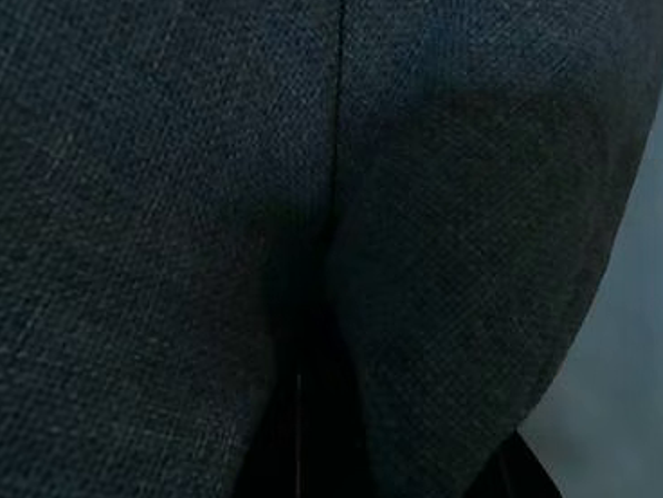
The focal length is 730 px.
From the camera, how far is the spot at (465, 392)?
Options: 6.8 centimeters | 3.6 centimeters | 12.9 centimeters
6.8 centimeters
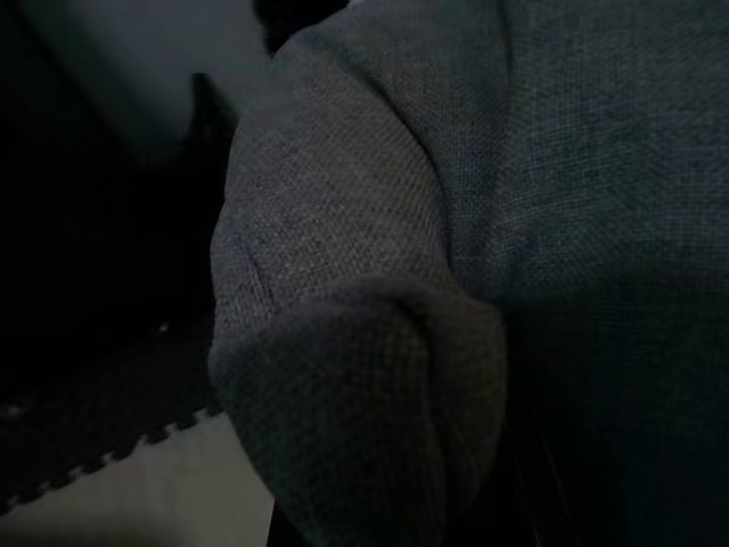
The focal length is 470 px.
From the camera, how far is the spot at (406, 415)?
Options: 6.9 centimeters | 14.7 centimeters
6.9 centimeters
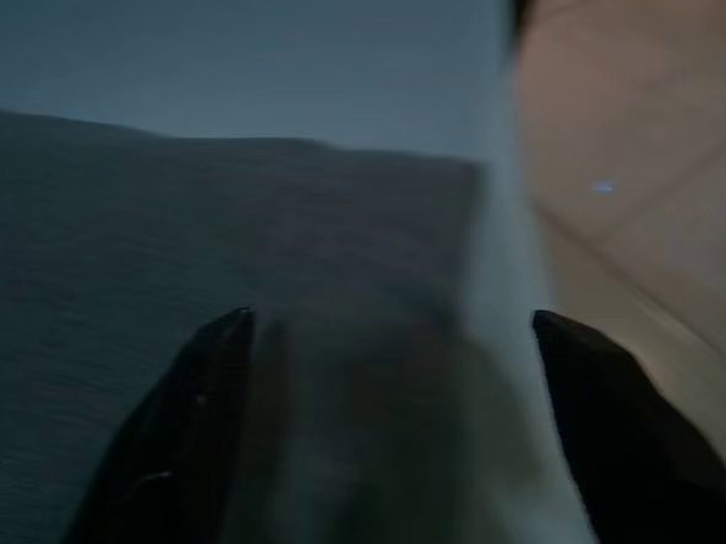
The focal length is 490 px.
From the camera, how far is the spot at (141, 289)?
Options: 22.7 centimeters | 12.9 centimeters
12.9 centimeters
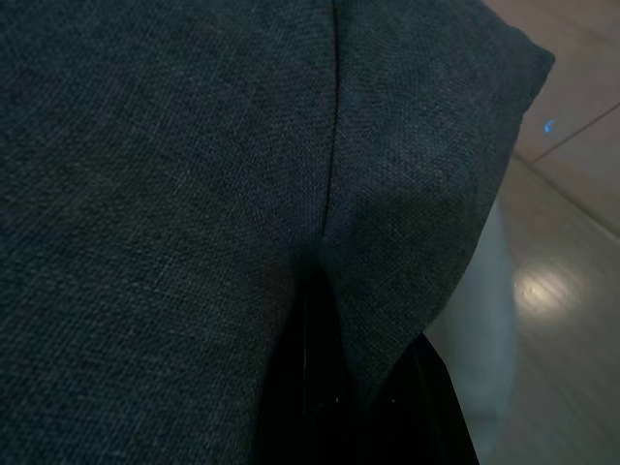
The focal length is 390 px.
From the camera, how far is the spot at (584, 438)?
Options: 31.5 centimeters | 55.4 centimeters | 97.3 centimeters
55.4 centimeters
